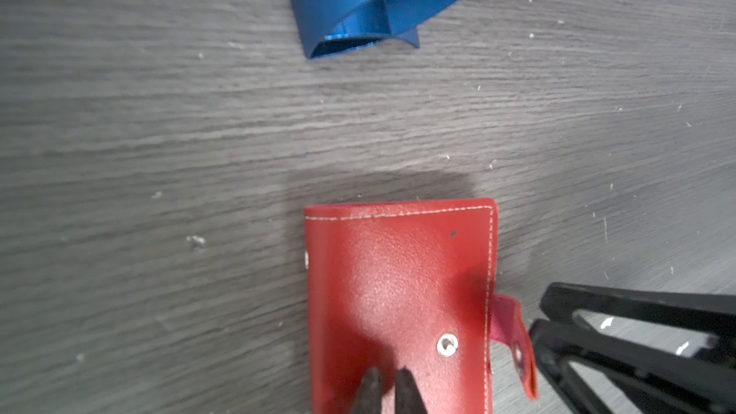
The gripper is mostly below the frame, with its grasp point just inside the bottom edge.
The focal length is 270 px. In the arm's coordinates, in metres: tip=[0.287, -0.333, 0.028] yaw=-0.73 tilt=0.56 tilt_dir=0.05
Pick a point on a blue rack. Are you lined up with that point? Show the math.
Blue rack: at (356, 26)
Spot straight below the gripper: (363, 367)
Offset right in the picture ~ -0.008 m
Offset up in the picture ~ 0.107 m
Picture right, in the arm's axes = (cos(yaw), sin(yaw)) = (cos(-0.73), sin(-0.73)) = (0.745, -0.667)
Picture up, in the arm's axes = (-sin(yaw), cos(yaw)) = (0.667, 0.745)
Move = offset right * picture right + offset up * picture up = -0.008 * (0.745, -0.667) + 0.107 * (0.667, 0.745) = (0.065, 0.085) m
Goal = tip + move = (0.287, -0.333) + (0.065, 0.085) = (0.352, -0.248) m
Length of the move = sqrt(0.065**2 + 0.085**2) = 0.107 m
Lined up (within 0.02 m)? 0.107 >= 0.02, so no
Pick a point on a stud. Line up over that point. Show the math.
Stud: at (447, 345)
Spot straight below the gripper: (363, 367)
Offset right in the picture ~ 0.026 m
Offset up in the picture ~ 0.011 m
Picture right, in the arm's axes = (cos(yaw), sin(yaw)) = (cos(-0.73), sin(-0.73)) = (0.745, -0.667)
Picture up, in the arm's axes = (-sin(yaw), cos(yaw)) = (0.667, 0.745)
Move = offset right * picture right + offset up * picture up = 0.026 * (0.745, -0.667) + 0.011 * (0.667, 0.745) = (0.027, -0.009) m
Goal = tip + move = (0.287, -0.333) + (0.027, -0.009) = (0.314, -0.342) m
Length of the move = sqrt(0.027**2 + (-0.009)**2) = 0.028 m
Already lined up (within 0.02 m)? 0.028 >= 0.02, so no
